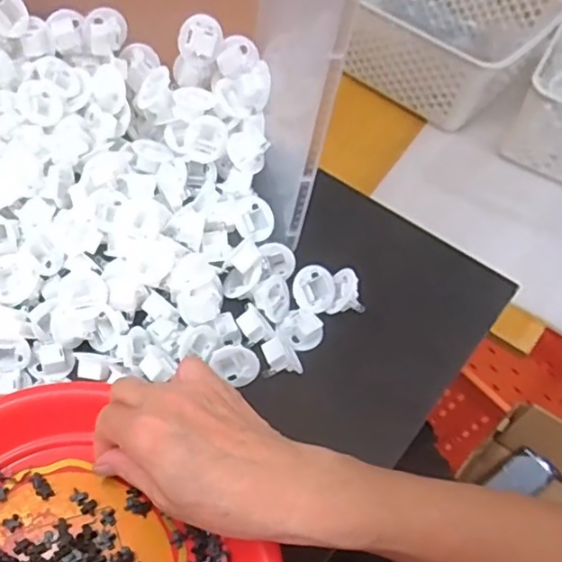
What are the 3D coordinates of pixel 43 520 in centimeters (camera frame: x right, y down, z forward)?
(-14.2, 14.3, 31.6)

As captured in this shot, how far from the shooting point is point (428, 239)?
20.13 inches

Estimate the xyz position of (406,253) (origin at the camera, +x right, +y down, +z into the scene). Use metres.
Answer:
(0.089, -0.015, 0.492)

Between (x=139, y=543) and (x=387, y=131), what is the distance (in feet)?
2.647

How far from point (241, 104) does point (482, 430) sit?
2.601 feet

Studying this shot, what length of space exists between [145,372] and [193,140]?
18.7 cm

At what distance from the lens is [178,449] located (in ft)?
0.912

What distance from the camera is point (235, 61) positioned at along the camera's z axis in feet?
1.600

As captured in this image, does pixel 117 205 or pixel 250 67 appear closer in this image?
pixel 117 205

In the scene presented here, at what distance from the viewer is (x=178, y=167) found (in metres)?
0.480

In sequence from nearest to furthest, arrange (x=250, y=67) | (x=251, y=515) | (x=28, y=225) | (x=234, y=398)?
1. (x=251, y=515)
2. (x=234, y=398)
3. (x=28, y=225)
4. (x=250, y=67)

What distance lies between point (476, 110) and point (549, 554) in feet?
2.475

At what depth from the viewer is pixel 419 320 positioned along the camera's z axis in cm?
47.1

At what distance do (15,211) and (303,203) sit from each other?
0.201m

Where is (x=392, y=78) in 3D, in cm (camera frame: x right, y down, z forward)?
(14.4, -27.9, 99.8)

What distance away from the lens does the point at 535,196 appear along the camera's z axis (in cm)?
94.9

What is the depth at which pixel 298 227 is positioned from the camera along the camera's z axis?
449mm

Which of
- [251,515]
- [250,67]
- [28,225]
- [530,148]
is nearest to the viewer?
[251,515]

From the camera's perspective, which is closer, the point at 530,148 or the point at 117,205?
the point at 117,205

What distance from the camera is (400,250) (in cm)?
49.3

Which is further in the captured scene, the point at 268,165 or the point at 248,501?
the point at 268,165

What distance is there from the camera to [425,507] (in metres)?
0.294

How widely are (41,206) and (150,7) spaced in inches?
7.31
